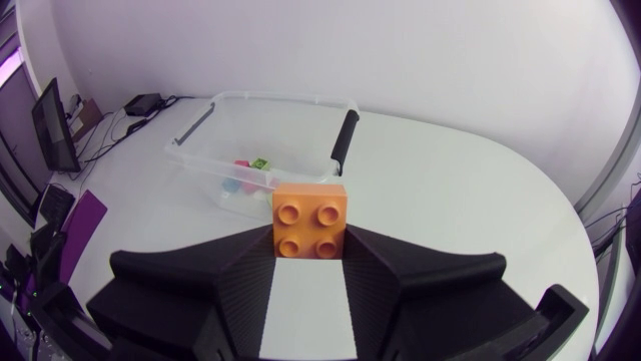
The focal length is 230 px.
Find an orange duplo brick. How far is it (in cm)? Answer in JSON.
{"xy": [311, 220], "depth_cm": 9.3}
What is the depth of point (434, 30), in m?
0.393
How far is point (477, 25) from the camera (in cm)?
33.2
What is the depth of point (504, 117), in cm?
46.3
